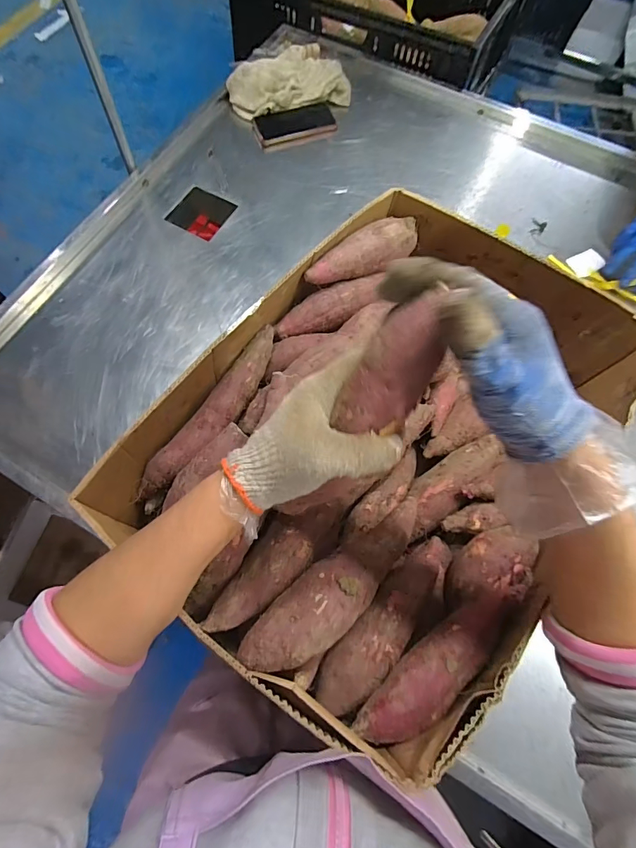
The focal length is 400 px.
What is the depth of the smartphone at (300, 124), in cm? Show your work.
Opposite edges: (256, 134), (335, 119)
Actual span parallel to the image plane ≈ 16.4 cm
Apparent span = √((335 − 256)² + (134 − 119)²) = 80 px
Distance from the camera = focal length × actual span / apparent span = 400 × 16.4 / 80 = 82.0 cm
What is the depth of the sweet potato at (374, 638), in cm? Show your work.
Opposite edges: (448, 548), (324, 706)
Actual span parallel to the image plane ≈ 19.6 cm
Apparent span = √((448 − 324)² + (706 − 548)²) = 201 px
Distance from the camera = focal length × actual span / apparent span = 400 × 19.6 / 201 = 39.0 cm
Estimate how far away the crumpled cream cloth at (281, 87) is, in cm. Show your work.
Opposite edges: (225, 89), (345, 73)
Actual span parallel to the image plane ≈ 25.2 cm
Apparent span = √((345 − 225)² + (89 − 73)²) = 121 px
Distance from the camera = focal length × actual span / apparent span = 400 × 25.2 / 121 = 83.3 cm
